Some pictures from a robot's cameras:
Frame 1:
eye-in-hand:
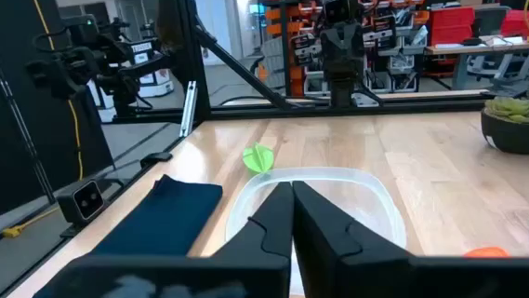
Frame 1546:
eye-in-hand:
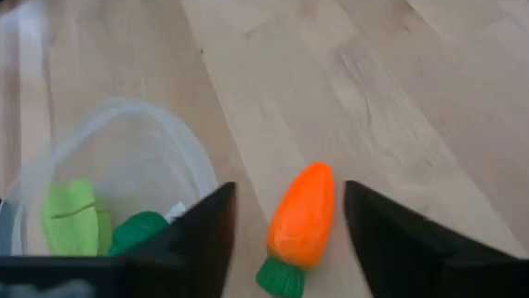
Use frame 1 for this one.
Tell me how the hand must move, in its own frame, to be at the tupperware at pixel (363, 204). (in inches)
Right by 4.6 inches, then down by 5.8 inches, then forward by 8.9 inches.
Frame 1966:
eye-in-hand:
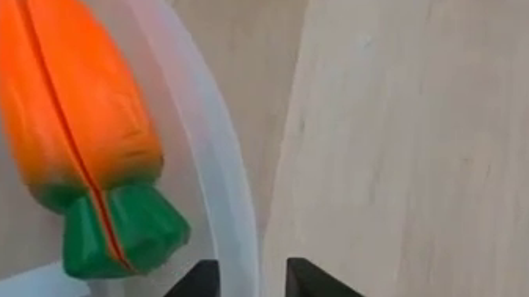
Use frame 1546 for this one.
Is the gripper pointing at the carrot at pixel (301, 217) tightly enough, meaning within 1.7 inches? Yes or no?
No.
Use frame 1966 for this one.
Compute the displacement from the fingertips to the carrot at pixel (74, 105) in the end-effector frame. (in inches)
Left by 1.6 inches, then up by 1.3 inches, then forward by 0.9 inches.
